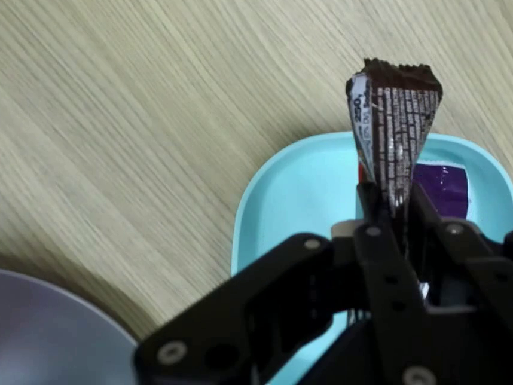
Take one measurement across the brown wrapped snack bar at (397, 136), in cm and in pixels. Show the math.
Actual span ~ 2.7 cm
Edges: (351, 122), (423, 145)
Span in the image = sqrt((423 - 351)**2 + (145 - 122)**2) = 76 px
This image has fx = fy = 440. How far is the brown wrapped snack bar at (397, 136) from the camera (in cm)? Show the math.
Depth = focal length * actual span / span in the image = 440 * 2.7 / 76 = 15.6 cm
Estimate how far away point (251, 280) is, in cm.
10.6
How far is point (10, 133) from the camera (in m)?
0.262
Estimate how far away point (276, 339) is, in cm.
10.7
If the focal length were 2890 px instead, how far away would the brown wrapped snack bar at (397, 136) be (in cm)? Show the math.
Depth = focal length * actual span / span in the image = 2890 * 2.7 / 76 = 102.7 cm
